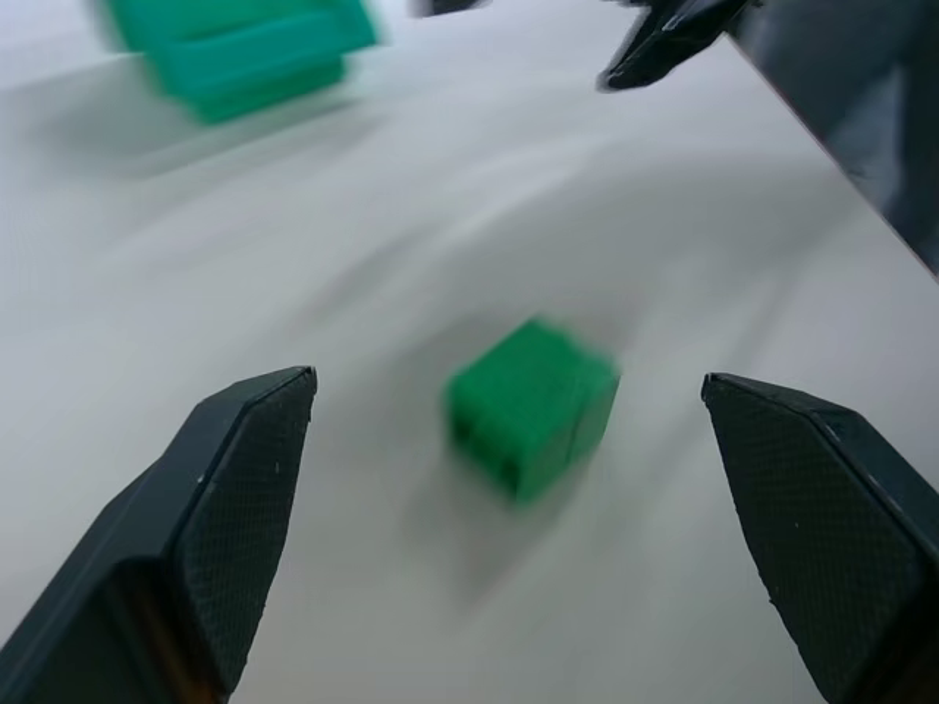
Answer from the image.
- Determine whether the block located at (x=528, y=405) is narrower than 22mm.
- no
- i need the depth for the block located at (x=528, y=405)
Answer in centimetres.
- 15.6cm
